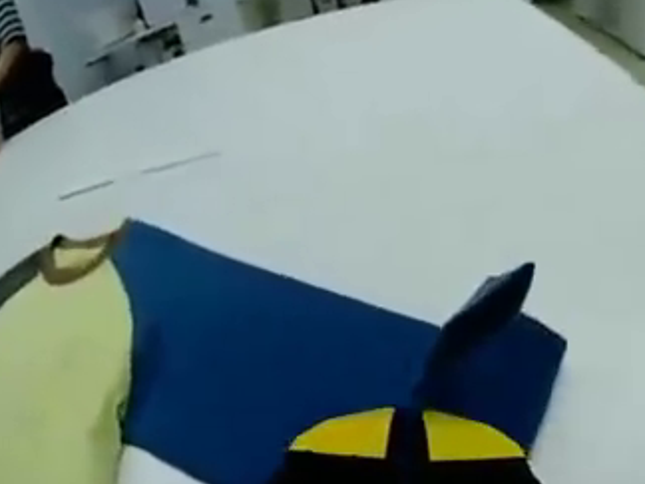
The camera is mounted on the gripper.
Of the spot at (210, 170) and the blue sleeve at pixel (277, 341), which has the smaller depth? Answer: the blue sleeve at pixel (277, 341)
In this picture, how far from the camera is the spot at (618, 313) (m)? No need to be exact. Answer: 0.18 meters
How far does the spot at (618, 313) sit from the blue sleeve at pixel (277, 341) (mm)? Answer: 187 millimeters
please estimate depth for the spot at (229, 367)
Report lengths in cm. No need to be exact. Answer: 23 centimeters
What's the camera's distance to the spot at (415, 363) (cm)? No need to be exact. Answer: 20 centimeters
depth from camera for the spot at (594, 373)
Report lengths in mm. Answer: 162 millimeters
